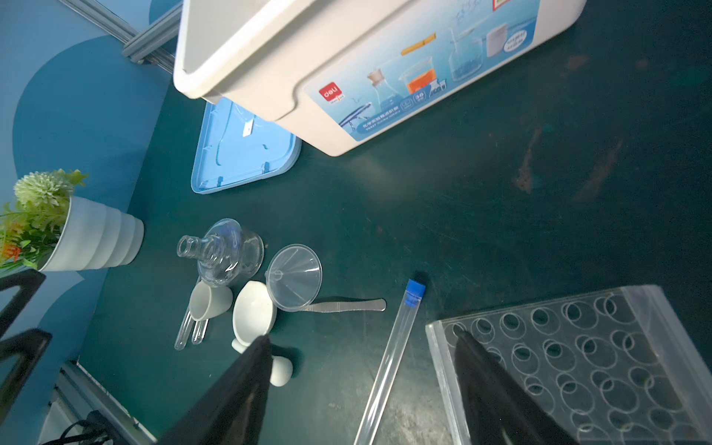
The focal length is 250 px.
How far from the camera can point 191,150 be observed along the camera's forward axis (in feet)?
1.687

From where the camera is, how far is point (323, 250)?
0.957 feet

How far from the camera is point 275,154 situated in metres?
0.367

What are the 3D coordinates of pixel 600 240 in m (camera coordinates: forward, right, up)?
(0.179, 0.174, -0.026)

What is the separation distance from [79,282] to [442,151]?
77.4 cm

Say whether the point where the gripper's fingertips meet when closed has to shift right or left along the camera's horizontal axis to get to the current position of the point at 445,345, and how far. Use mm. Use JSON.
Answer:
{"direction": "right", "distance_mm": 73}

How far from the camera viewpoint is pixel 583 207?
18.8 centimetres

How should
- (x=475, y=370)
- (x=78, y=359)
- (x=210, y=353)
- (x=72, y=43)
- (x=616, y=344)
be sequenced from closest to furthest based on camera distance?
(x=475, y=370) < (x=616, y=344) < (x=210, y=353) < (x=78, y=359) < (x=72, y=43)

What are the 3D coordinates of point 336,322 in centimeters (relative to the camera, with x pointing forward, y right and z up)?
(26.0, -2.2, -11.7)

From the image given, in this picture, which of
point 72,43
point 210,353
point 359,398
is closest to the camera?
point 359,398

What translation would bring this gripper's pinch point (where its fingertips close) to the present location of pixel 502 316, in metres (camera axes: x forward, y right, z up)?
(0.099, 0.113, -0.032)

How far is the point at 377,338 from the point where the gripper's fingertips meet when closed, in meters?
0.159

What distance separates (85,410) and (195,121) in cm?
53.0

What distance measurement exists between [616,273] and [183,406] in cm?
48.9

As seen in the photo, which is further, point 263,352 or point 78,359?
point 78,359

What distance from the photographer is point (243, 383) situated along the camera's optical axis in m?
0.075

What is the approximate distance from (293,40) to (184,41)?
103 mm

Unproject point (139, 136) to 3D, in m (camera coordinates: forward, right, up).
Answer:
(0.634, -0.557, 0.156)

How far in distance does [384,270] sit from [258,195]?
22.7 cm

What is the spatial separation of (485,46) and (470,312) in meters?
0.207

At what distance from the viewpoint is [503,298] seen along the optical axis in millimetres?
197

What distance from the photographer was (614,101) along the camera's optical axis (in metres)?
0.195

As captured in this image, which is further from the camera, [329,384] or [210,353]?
[210,353]

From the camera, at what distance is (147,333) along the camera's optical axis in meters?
0.421

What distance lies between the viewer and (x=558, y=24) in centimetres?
20.9

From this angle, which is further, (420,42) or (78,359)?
(78,359)

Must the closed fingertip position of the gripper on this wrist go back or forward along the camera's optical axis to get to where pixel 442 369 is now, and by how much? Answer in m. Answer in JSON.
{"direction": "forward", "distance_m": 0.108}
